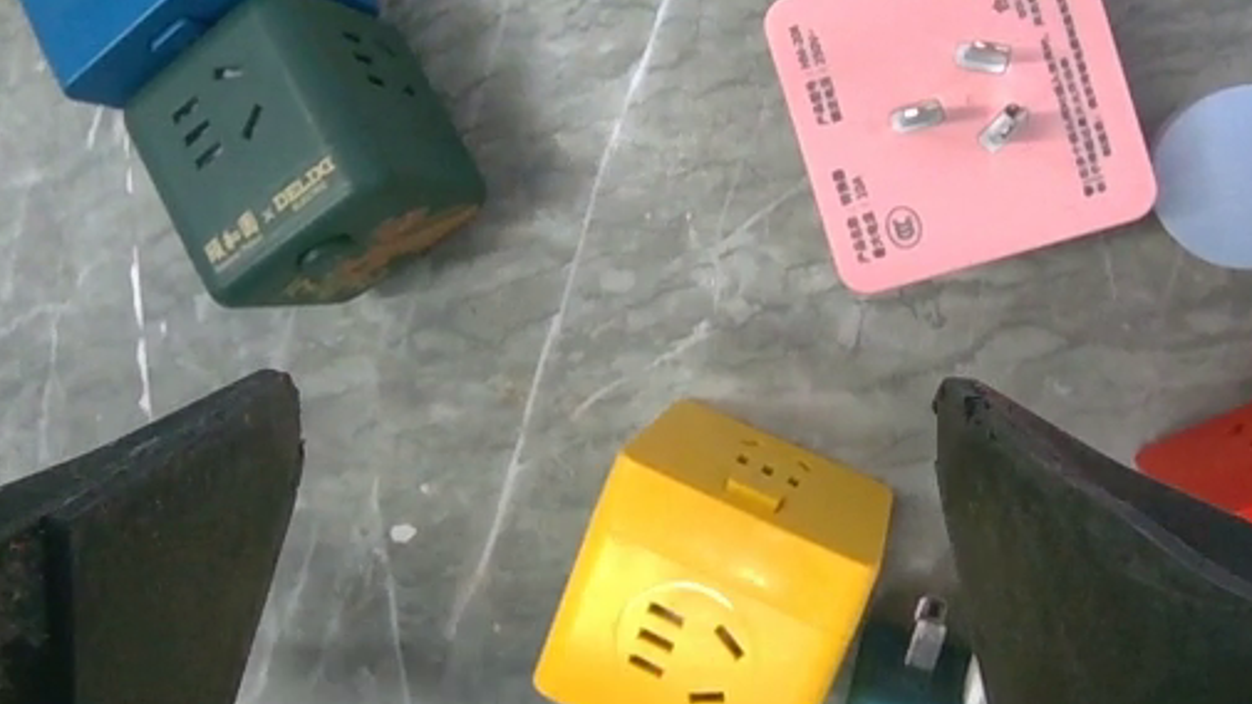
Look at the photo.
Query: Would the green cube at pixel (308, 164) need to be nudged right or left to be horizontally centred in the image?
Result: right
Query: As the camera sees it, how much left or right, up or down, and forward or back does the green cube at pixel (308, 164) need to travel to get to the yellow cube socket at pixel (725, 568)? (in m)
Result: 0.090 right, 0.084 down and 0.015 back
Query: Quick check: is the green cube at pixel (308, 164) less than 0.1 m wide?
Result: yes
